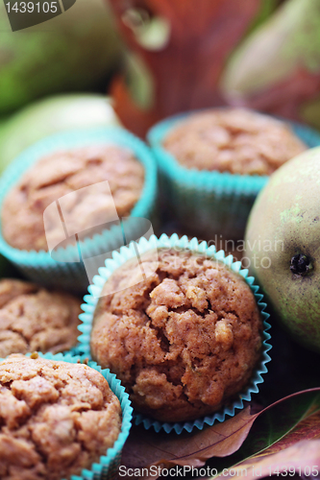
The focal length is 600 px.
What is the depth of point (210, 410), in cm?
20.1
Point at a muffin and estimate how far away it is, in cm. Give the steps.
Pixel: (179, 333)
Edge pixels: (119, 266), (233, 398)
Size in the image = sqrt((233 - 119)^2 + (398 - 266)^2) = 174 px
True size ≈ 5.8 cm
Distance from the camera = focal length * true size / size in the image = 600 * 5.8 / 174 = 20.0 cm
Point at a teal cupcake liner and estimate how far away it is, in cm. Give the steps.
Pixel: (195, 249)
Edge pixels: (124, 247), (237, 408)
Size in the image = sqrt((237 - 124)^2 + (408 - 247)^2) = 197 px
True size ≈ 7.1 cm
Distance from the camera = focal length * true size / size in the image = 600 * 7.1 / 197 = 21.6 cm
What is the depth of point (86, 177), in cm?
24.5
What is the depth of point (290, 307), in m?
0.200
